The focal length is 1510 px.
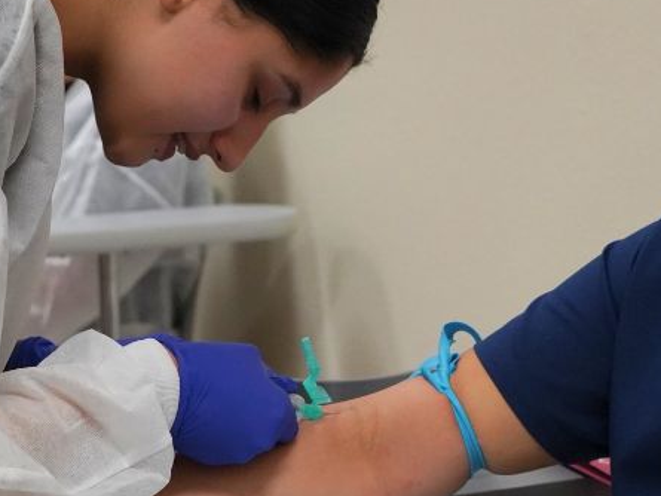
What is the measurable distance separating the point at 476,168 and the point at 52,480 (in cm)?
150

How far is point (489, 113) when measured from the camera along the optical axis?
2.43m

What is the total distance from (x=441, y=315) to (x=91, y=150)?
0.89 meters

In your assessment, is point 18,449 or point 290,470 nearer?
point 18,449

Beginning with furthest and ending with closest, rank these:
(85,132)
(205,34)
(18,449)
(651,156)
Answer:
(85,132) → (651,156) → (205,34) → (18,449)

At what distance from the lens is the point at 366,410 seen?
1.42 meters

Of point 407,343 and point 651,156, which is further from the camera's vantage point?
point 407,343

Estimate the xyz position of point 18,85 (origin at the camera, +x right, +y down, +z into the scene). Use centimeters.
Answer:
(-22, -11, 109)

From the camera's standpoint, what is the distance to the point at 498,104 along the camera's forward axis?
7.85ft

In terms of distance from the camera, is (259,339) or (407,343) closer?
(407,343)

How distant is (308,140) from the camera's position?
3.17 metres

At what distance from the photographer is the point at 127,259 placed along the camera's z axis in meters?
3.14

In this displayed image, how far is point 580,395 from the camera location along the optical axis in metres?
1.41

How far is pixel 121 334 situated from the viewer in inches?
126

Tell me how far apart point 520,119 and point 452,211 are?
29cm

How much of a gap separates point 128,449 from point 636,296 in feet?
1.63

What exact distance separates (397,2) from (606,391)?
1.43 meters

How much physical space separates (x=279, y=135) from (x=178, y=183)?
260 mm

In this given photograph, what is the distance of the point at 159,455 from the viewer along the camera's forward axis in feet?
3.85

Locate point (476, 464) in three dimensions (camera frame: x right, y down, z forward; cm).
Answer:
(14, 20, 142)

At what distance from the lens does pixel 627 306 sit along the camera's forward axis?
4.52 ft

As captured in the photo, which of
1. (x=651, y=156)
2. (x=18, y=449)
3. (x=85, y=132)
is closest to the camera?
(x=18, y=449)

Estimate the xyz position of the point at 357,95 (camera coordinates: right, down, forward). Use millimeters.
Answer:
(52, -295, 2928)
